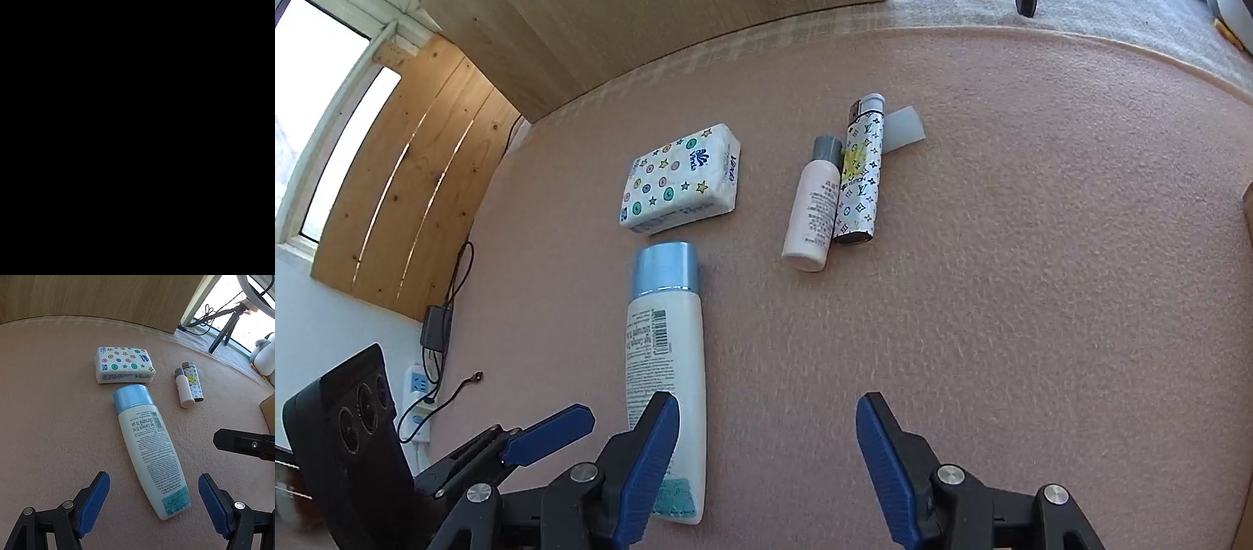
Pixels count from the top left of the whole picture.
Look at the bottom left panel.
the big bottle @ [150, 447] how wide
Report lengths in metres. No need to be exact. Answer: 0.04 m.
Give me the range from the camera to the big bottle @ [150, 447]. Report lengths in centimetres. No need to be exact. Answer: 14 cm.
